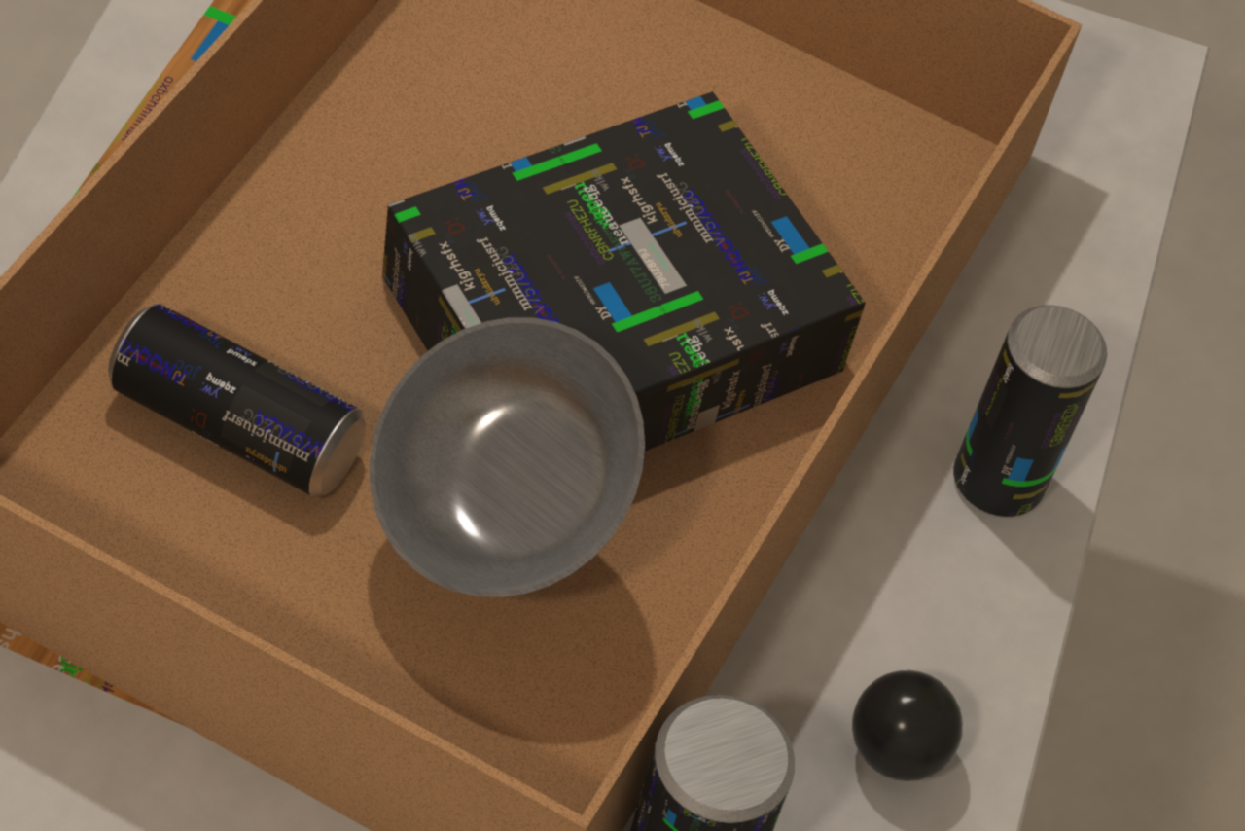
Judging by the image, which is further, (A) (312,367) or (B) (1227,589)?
(B) (1227,589)

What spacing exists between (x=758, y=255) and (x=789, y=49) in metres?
0.233

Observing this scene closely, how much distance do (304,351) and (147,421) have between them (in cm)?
9.8

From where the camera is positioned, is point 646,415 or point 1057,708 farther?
point 1057,708

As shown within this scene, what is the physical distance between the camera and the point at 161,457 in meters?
1.417

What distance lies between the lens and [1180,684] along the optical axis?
2.145 meters

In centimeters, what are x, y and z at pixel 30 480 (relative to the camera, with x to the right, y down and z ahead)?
(-31.4, 3.4, 139.9)

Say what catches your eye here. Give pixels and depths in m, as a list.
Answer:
- bowl (507, 456): 1.371 m
- box (638, 264): 1.448 m

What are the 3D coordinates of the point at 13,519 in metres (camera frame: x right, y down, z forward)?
(-0.291, 0.049, 1.257)

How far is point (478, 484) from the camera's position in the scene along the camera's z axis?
1.372 m

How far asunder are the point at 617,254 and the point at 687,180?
2.73 inches

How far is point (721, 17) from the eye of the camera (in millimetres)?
1654

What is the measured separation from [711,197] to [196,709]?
16.25 inches

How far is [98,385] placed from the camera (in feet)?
4.719

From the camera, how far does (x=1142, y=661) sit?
2153mm

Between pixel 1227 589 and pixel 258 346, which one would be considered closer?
pixel 258 346

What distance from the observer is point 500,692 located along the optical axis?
53.61 inches

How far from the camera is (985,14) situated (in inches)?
60.98
